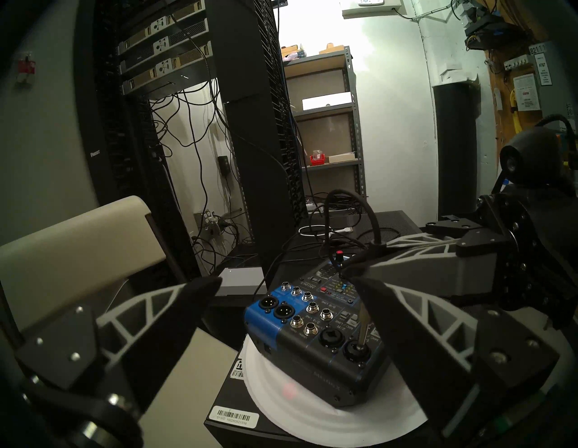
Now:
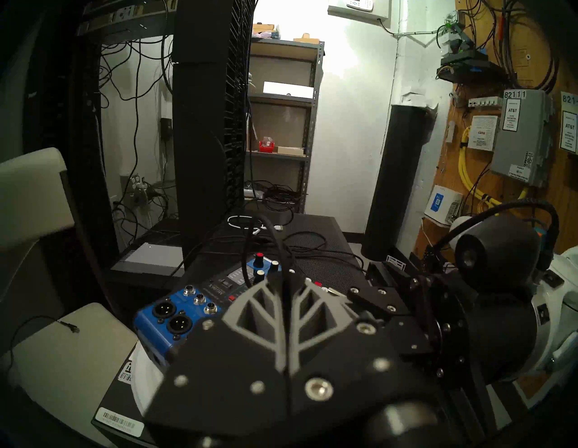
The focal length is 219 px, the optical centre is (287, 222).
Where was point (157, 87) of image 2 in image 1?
[209, 130]
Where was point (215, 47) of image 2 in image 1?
[256, 80]
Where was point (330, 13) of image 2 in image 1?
[345, 17]
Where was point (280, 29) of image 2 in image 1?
[304, 47]
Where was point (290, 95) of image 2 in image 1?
[330, 105]
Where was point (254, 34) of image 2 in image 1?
[283, 59]
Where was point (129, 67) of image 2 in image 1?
[181, 116]
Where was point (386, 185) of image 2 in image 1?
[450, 169]
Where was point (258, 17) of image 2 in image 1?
[281, 42]
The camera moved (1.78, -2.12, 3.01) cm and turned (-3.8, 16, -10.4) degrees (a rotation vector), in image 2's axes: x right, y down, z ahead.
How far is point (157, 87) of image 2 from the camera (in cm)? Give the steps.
Same point in image 1: (209, 130)
Lens distortion: too large to triangulate
Depth by eye ≈ 141.6 cm
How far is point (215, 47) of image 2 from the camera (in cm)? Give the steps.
Same point in image 1: (256, 80)
Lens distortion: too large to triangulate
Depth by eye ≈ 46.1 cm
